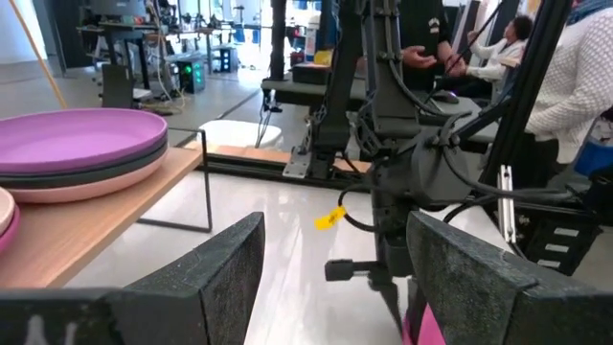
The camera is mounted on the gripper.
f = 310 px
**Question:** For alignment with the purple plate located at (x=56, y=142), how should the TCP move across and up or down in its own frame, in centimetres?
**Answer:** left by 31.6, down by 3.3

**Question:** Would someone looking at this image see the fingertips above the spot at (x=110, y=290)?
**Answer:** yes

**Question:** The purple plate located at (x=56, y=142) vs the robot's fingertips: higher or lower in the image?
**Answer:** higher

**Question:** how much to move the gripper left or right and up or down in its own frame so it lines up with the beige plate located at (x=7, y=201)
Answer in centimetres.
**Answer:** left by 25.4, down by 4.9

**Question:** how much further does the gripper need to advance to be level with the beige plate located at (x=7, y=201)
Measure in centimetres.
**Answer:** 12.8

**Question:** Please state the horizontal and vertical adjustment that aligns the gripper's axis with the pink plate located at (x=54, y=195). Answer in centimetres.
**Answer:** left by 24.9, down by 6.0

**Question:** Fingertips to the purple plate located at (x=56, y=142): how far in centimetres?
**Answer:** 41.2

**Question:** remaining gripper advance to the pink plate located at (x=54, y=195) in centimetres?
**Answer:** 16.5

